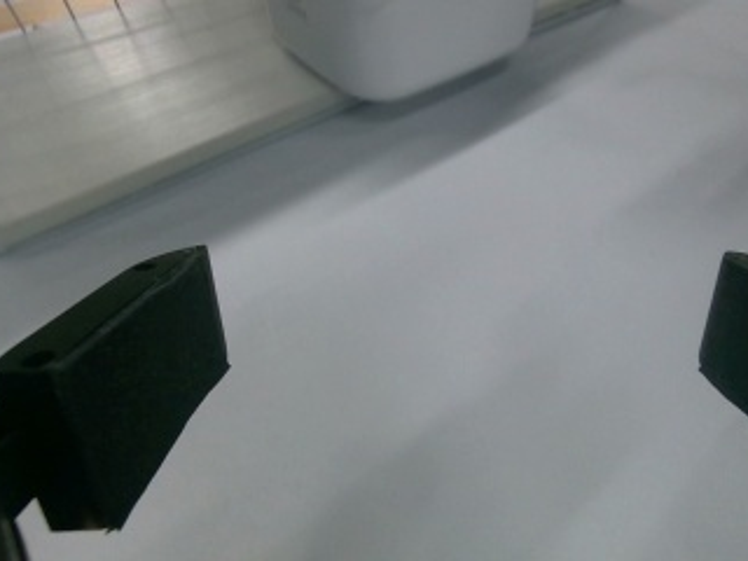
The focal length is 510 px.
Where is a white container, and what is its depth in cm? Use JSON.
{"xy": [389, 47], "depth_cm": 21.4}
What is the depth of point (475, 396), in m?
0.165
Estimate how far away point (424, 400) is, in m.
0.163
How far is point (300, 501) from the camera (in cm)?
14.3
